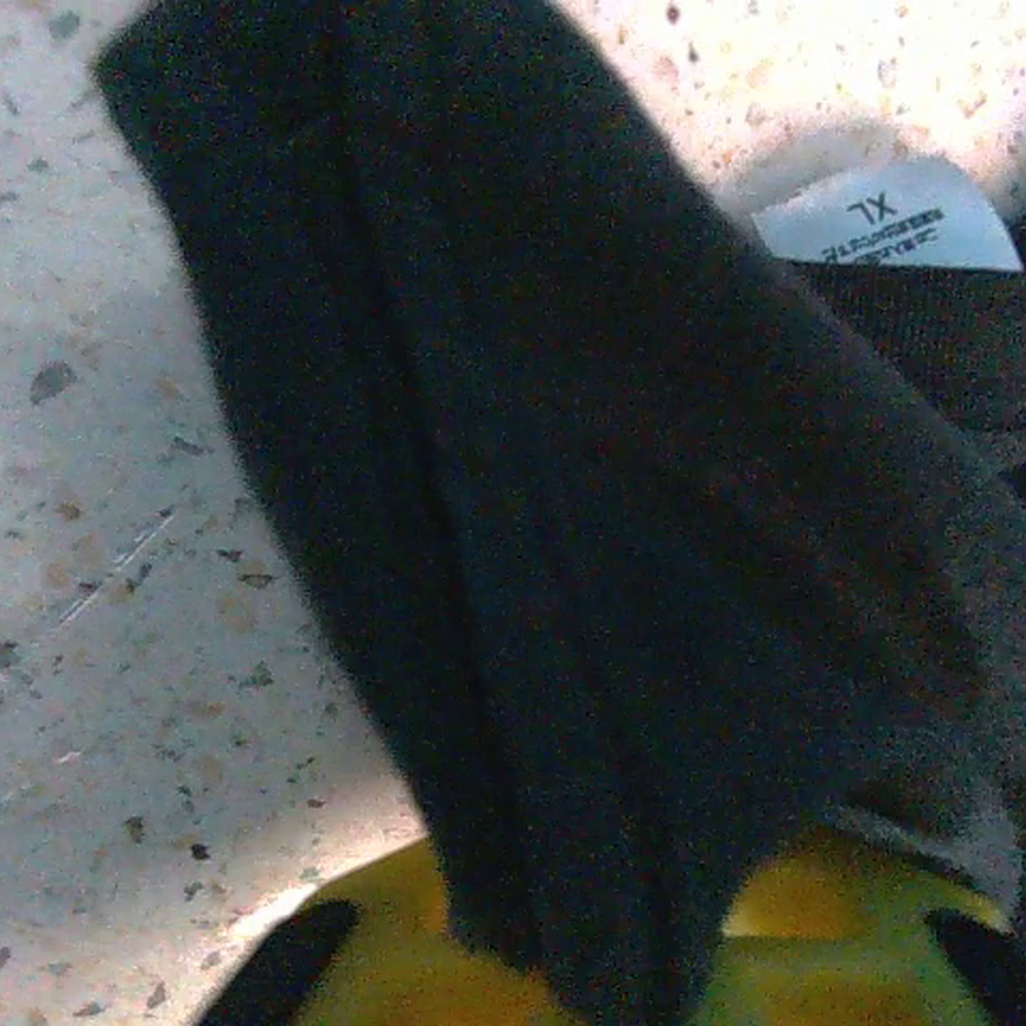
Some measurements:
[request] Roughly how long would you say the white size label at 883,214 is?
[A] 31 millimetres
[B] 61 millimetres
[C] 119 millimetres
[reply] A
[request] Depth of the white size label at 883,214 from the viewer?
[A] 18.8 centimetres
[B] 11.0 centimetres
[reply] B
